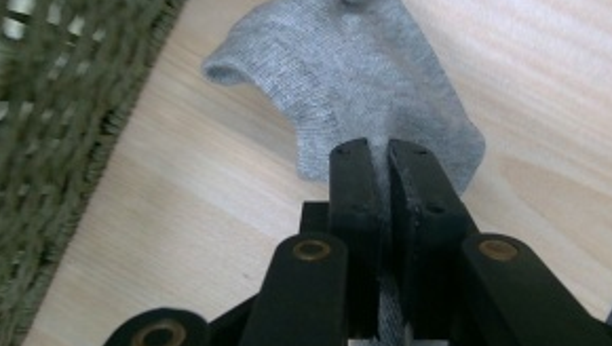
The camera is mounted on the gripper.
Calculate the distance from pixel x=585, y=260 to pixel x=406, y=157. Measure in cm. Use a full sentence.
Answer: Measured in 3D, the distance from pixel x=585, y=260 to pixel x=406, y=157 is 10.1 cm.
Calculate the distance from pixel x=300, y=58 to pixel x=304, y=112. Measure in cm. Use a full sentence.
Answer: Measured in 3D, the distance from pixel x=300, y=58 to pixel x=304, y=112 is 1.6 cm.
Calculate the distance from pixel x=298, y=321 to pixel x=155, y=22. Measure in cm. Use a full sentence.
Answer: Measured in 3D, the distance from pixel x=298, y=321 to pixel x=155, y=22 is 13.8 cm.
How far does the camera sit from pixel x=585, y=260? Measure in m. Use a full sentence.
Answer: From the lens, pixel x=585, y=260 is about 0.158 m away.
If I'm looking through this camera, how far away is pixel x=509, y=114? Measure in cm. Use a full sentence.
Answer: From the viewpoint of this photo, pixel x=509, y=114 is 15.9 cm away.
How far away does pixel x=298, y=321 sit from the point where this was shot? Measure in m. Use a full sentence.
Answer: The range from the camera to pixel x=298, y=321 is 0.058 m.
